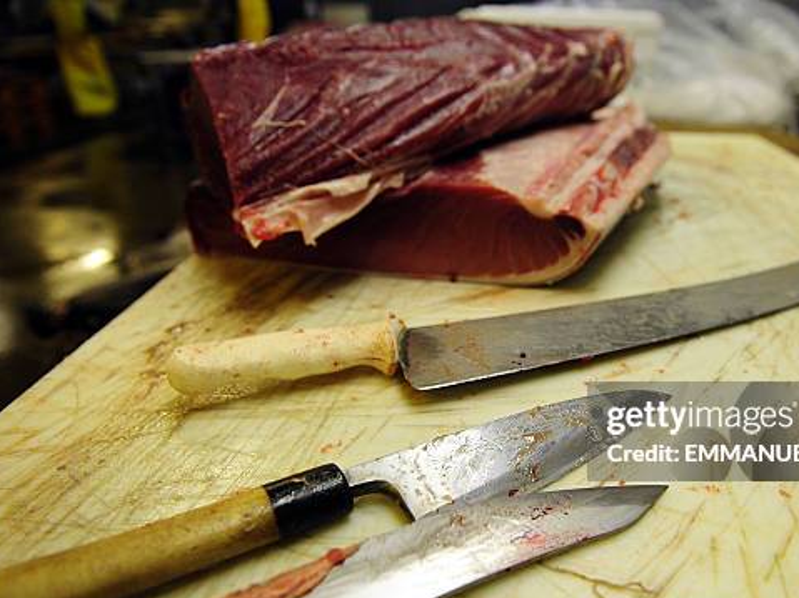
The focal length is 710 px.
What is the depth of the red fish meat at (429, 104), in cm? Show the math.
Opposite edges: (197, 157), (631, 73)
Real size ≈ 34.8 cm
Size in the image = sqrt((631 - 197)^2 + (157 - 73)^2) = 442 px
Distance = focal length * real size / size in the image = 710 * 34.8 / 442 = 55.9 cm
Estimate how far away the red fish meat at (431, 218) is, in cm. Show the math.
Opposite edges: (192, 243), (668, 158)
Real size ≈ 39.0 cm
Size in the image = sqrt((668 - 192)^2 + (243 - 158)^2) = 484 px
Distance = focal length * real size / size in the image = 710 * 39.0 / 484 = 57.2 cm
